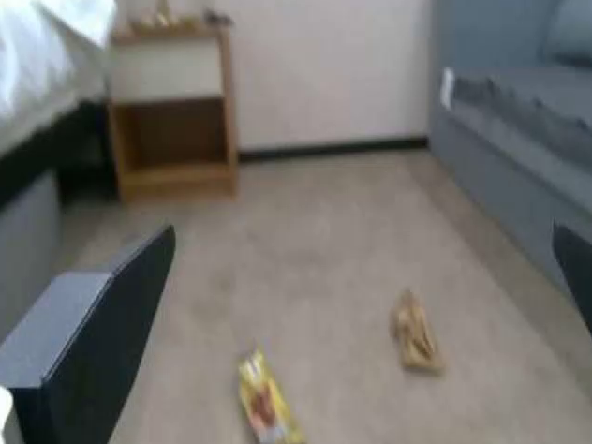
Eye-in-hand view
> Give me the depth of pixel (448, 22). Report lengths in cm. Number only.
170.0
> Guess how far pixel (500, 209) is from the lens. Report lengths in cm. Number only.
125.7
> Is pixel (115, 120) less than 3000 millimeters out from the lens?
Yes
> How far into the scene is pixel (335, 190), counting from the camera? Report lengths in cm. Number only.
163.8
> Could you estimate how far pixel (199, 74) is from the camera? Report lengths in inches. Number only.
60.2
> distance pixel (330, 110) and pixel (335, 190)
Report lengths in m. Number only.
0.387
